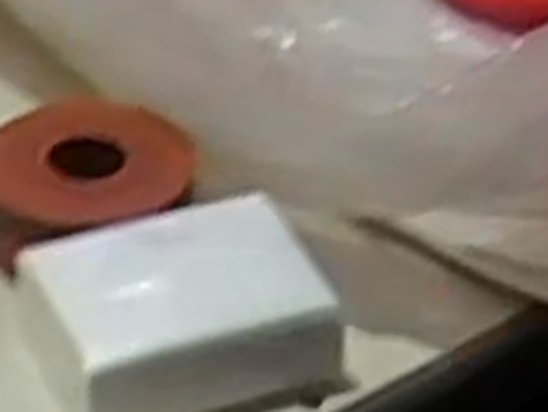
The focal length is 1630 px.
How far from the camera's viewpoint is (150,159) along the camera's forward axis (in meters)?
0.740

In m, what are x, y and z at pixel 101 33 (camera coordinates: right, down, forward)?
(-0.085, -0.085, 0.806)

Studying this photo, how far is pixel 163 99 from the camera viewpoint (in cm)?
77.1

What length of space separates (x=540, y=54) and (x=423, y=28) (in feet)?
0.808

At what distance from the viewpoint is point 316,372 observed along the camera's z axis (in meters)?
0.690

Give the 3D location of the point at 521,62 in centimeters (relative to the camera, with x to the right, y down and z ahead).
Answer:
(10.1, -5.8, 67.8)

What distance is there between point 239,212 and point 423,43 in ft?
0.756

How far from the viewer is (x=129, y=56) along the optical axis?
78.9 cm

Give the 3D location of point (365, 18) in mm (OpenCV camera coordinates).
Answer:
(51, -105, 930)

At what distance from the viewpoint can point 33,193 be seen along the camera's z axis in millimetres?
712

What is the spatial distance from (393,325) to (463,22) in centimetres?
24.7

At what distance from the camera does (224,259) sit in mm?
682

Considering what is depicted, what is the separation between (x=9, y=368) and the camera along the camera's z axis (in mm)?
709

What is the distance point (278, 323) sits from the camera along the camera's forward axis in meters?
0.671

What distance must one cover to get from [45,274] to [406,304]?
0.168m

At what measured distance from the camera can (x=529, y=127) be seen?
674mm

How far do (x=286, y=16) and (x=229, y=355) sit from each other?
0.309 metres

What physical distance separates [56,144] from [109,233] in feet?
0.233
